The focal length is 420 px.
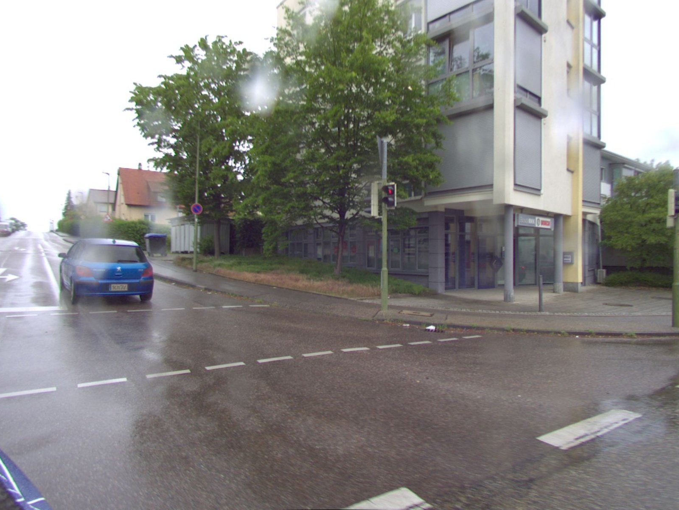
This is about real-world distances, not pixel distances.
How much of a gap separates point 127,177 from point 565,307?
189 ft

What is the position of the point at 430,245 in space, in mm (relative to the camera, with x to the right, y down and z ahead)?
(3430, -344, 15930)

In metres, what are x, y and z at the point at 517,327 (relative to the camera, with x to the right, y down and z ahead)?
(3.70, 1.45, 8.85)

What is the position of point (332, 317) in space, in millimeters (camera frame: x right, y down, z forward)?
(-165, 1409, 9819)

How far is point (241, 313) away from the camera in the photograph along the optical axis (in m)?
9.54

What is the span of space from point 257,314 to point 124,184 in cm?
5427

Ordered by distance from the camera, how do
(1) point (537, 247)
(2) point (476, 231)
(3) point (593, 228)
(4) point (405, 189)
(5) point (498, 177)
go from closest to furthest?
(4) point (405, 189)
(5) point (498, 177)
(2) point (476, 231)
(1) point (537, 247)
(3) point (593, 228)

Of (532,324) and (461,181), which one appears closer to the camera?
(532,324)

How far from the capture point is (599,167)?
18.0 meters

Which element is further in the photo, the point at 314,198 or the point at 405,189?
the point at 314,198

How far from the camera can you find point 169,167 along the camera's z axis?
19.8 metres

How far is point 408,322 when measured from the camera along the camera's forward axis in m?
9.35

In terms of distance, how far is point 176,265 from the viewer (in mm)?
20142

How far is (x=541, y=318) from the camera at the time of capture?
10.0 m

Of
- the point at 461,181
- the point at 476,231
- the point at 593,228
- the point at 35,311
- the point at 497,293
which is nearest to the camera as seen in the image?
the point at 35,311

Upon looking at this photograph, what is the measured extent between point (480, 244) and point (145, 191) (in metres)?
51.3

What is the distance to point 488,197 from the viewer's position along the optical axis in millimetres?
13183

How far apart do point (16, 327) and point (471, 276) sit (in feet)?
48.1

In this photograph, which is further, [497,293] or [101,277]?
[497,293]

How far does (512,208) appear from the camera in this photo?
13.0m

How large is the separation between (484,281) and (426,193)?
478 cm

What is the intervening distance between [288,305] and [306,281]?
2.90 m

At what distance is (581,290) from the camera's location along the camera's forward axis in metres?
16.3
